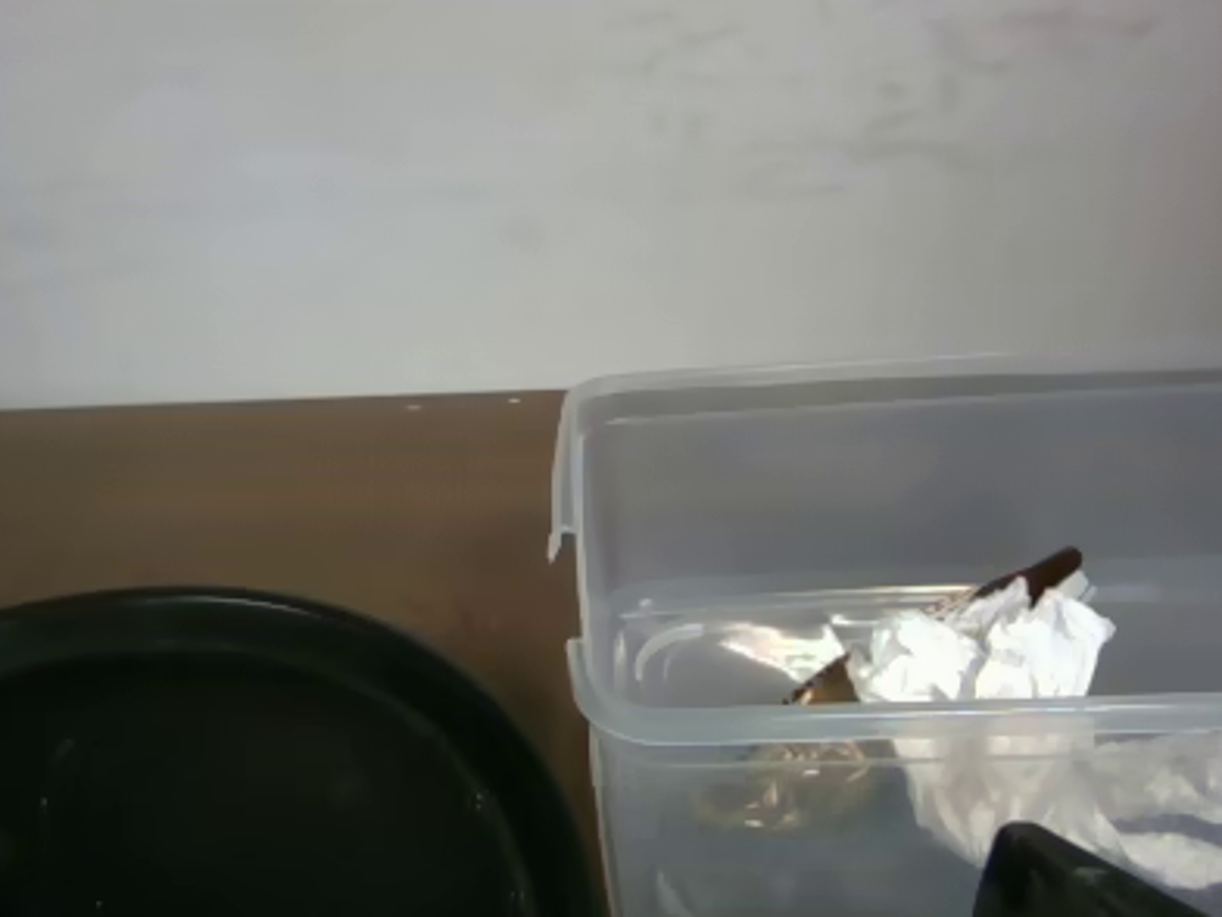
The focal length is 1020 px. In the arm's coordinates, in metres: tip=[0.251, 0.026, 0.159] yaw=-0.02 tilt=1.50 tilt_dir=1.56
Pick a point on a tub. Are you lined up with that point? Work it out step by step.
Tub: pixel (749, 566)
Going straight down, the gripper lands: below the image
Error right in the image ≈ 0.088 m
Error up in the image ≈ 0.281 m
Image right, in the arm's axes = (cos(yaw), sin(yaw)) = (cos(-0.02), sin(-0.02)) = (1.000, -0.020)
Image up, in the arm's axes = (-sin(yaw), cos(yaw)) = (0.020, 1.000)
Move = error right × image right + error up × image up = 0.088 × (1.000, -0.020) + 0.281 × (0.020, 1.000) = (0.094, 0.279) m
New position = tip + move = (0.251, 0.026) + (0.094, 0.279) = (0.345, 0.305) m
Distance to move = √(0.094² + 0.279²) = 0.294 m
Lined up (within 0.02 m)? 0.294 ≥ 0.02, so no
